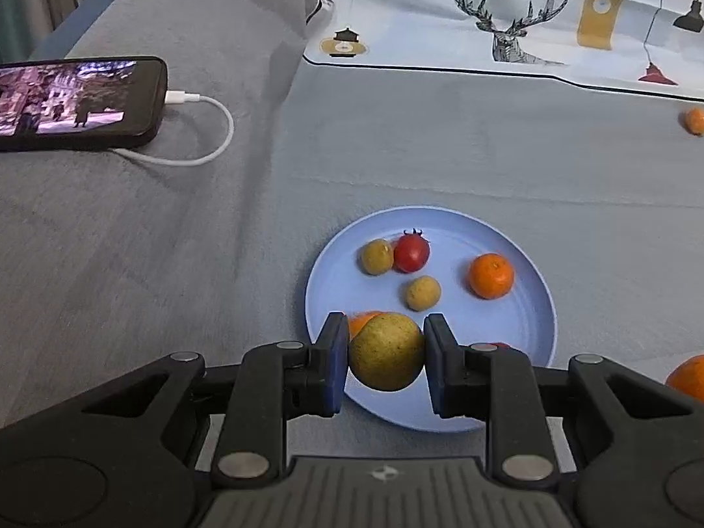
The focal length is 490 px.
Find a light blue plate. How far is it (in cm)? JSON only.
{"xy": [523, 251], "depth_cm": 41.1}
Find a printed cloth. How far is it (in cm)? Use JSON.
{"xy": [532, 0], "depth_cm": 66.1}
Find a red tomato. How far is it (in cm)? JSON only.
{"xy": [411, 251], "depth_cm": 39.8}
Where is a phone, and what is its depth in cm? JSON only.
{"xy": [55, 103], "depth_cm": 24.5}
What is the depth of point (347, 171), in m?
0.479
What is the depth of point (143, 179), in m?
0.262
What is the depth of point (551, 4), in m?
0.664
